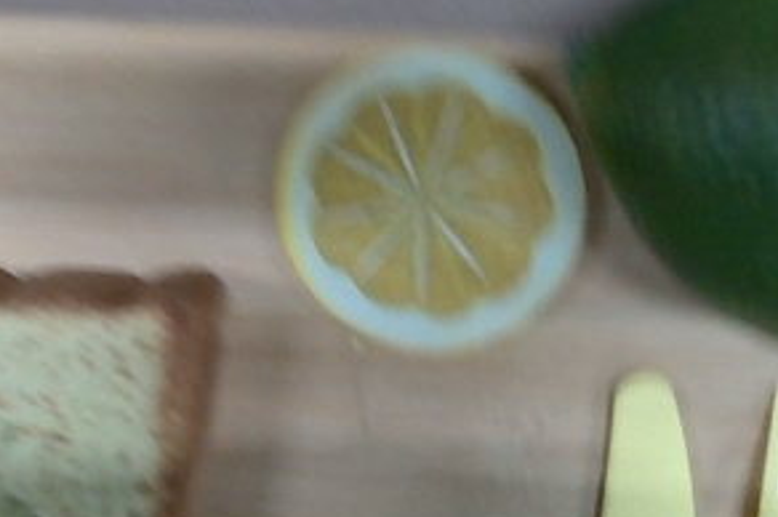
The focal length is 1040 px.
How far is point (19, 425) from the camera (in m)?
0.203
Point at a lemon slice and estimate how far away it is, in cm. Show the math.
Pixel: (430, 201)
Edge pixels: (275, 199), (584, 199)
Apparent size = 584 - 275 = 309 px
Actual size ≈ 5.9 cm
Depth = focal length × actual size / apparent size = 1040 × 5.9 / 309 = 19.9 cm
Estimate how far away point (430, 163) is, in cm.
19.6
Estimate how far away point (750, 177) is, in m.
0.142
